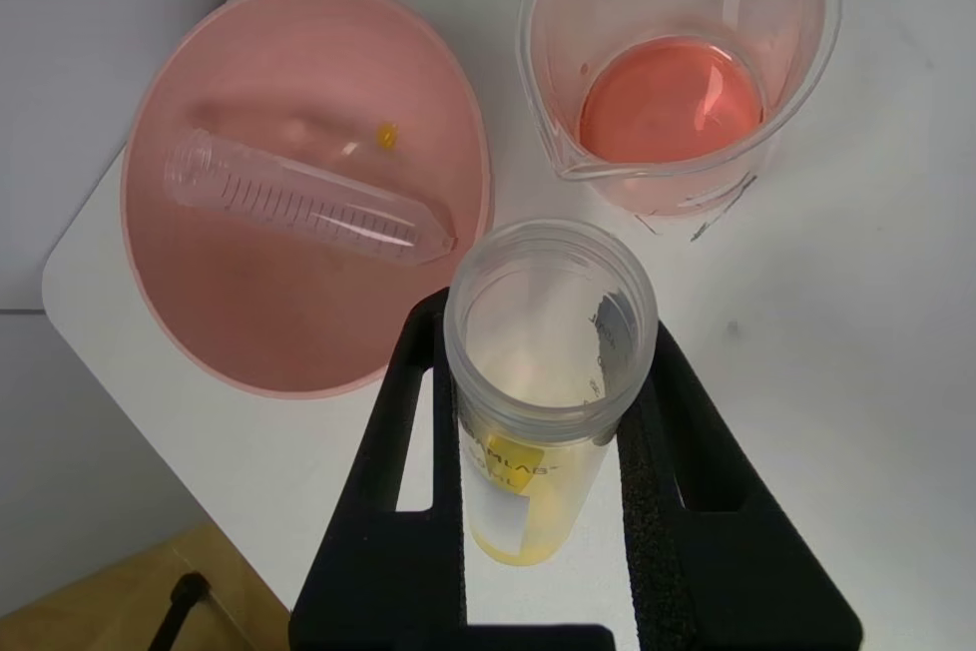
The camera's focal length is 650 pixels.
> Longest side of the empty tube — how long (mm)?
119
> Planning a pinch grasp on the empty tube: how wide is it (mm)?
28
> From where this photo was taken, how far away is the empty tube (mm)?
265
